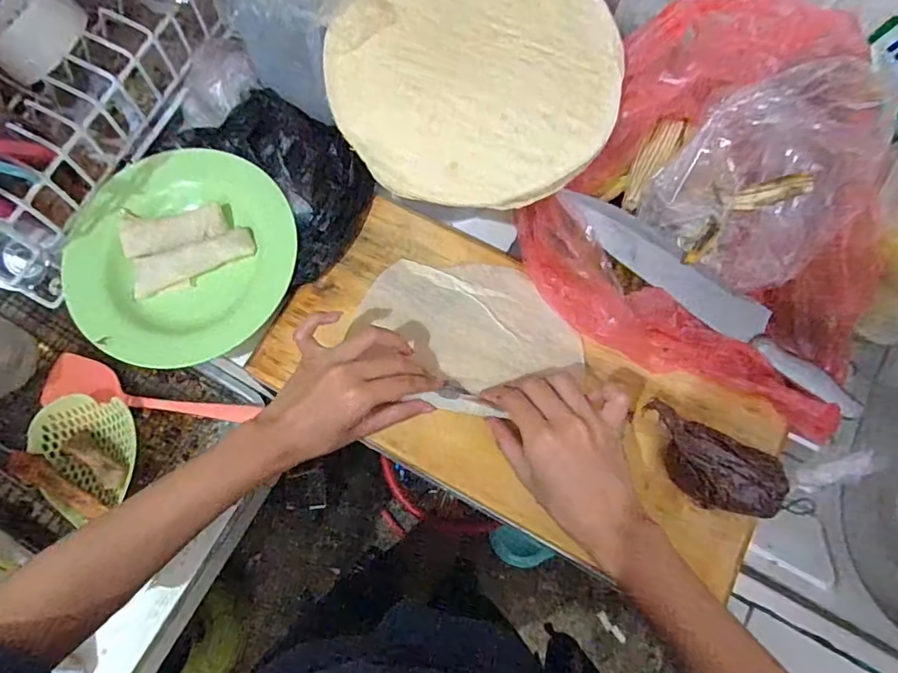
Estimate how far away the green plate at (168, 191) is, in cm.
44.8
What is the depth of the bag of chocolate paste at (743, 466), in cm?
37.6
